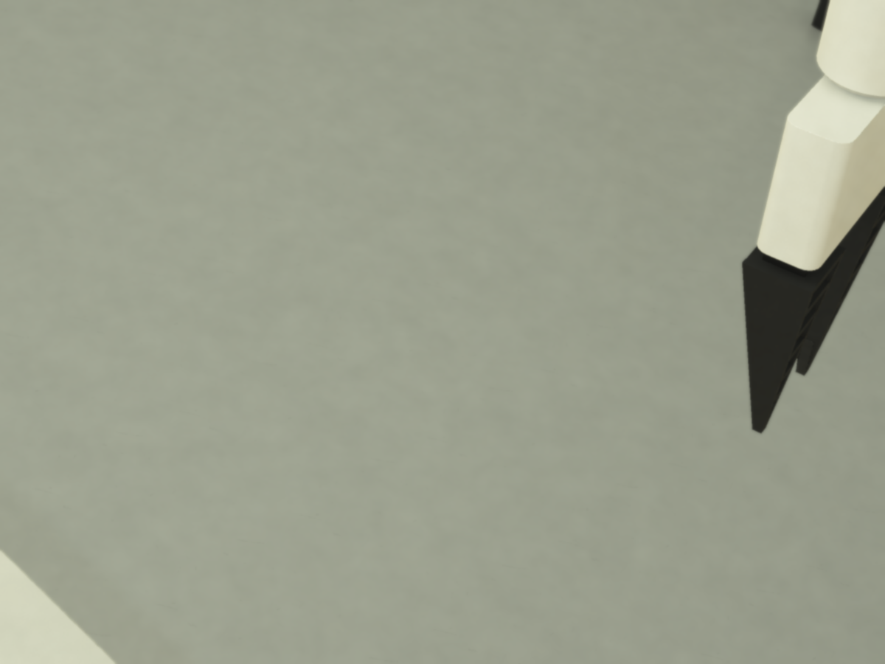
estimated 3D distance, point [458, 60] to point [530, 612] (metres): 1.3
point [757, 44] observed depth (metres): 3.5
distance between point [775, 430] and point [757, 44] (metres): 1.1
camera proximity point [852, 55] vs point [40, 351]: point [852, 55]
est. distance point [852, 55] to point [45, 326] (metres): 2.0
